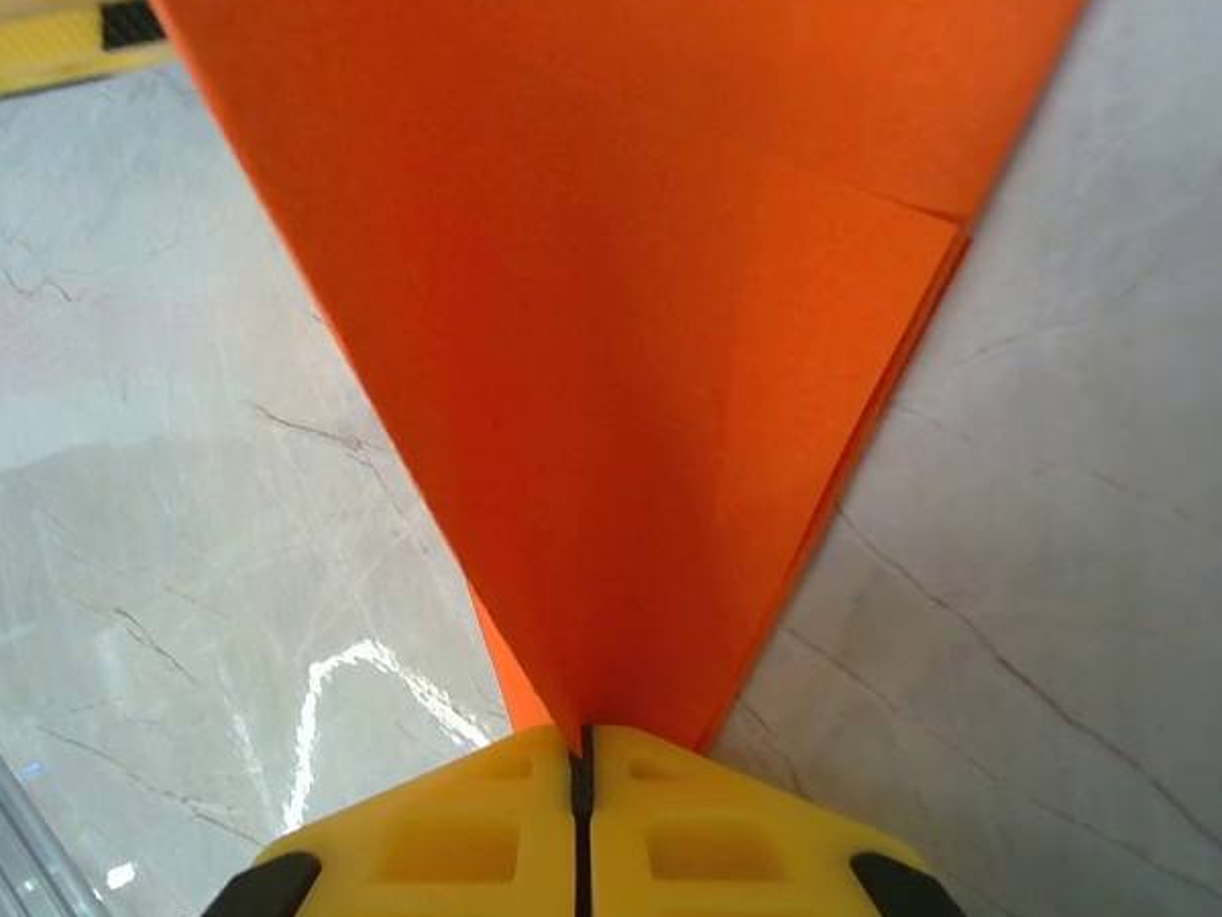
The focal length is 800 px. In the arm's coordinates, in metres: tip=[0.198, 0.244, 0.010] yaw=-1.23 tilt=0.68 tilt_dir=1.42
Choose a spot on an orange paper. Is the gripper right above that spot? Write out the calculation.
Orange paper: pixel (626, 235)
Spot straight below the gripper: (601, 757)
Gap right in the picture ≈ 0.006 m
Gap up in the picture ≈ 0.059 m
Picture right, in the arm's axes = (cos(yaw), sin(yaw)) = (cos(-1.23), sin(-1.23)) = (0.334, -0.942)
Picture up, in the arm's axes = (-sin(yaw), cos(yaw)) = (0.942, 0.334)
Move = gap right × picture right + gap up × picture up = 0.006 × (0.334, -0.942) + 0.059 × (0.942, 0.334) = (0.058, 0.014) m
Goal = tip + move = (0.198, 0.244) + (0.058, 0.014) = (0.256, 0.258) m
Distance to move = √(0.058² + 0.014²) = 0.060 m
Lined up (within 0.02 m)? 0.060 ≥ 0.02, so no
